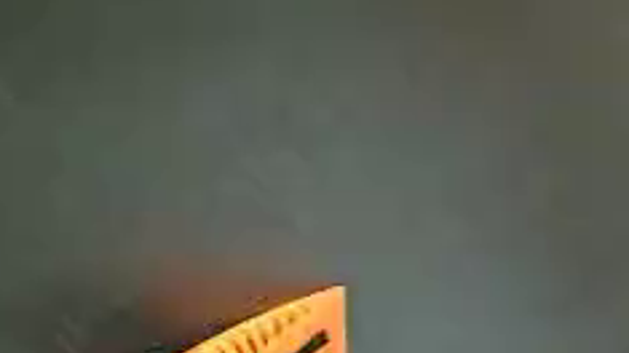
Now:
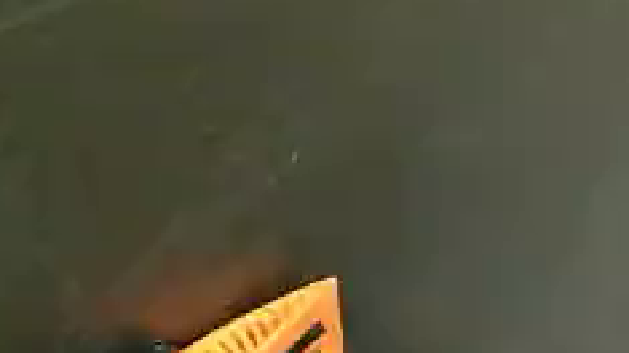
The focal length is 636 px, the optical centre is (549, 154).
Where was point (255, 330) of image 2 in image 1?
on the gripper
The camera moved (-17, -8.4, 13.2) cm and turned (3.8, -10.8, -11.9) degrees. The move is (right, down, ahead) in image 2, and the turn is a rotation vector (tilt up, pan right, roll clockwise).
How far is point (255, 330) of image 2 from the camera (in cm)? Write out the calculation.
Match in image 1: it moves with the camera, so can't triangulate
Estimated depth ≈ 15.4 cm
